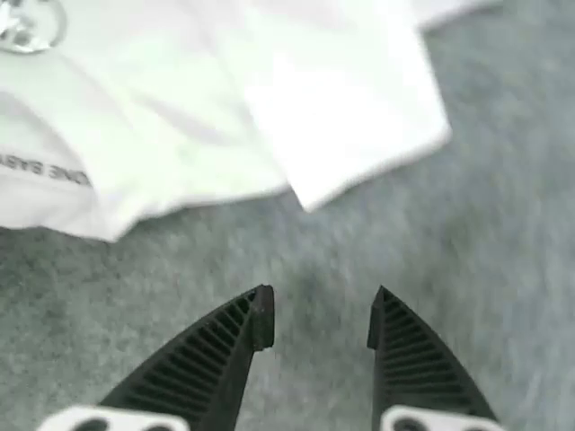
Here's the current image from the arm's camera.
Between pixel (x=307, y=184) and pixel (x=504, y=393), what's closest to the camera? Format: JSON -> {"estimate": "pixel (x=307, y=184)"}
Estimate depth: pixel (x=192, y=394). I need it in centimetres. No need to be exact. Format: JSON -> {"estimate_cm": 8}
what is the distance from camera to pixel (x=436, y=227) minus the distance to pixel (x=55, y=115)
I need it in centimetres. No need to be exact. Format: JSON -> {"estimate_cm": 3}
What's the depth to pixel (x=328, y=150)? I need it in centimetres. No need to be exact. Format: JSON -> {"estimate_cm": 14}
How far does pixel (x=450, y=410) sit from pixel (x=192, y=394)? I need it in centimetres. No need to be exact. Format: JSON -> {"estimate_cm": 5}
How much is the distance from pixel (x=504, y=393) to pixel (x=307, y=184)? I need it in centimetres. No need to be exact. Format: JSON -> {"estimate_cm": 14}
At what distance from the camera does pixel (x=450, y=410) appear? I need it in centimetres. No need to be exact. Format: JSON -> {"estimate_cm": 8}
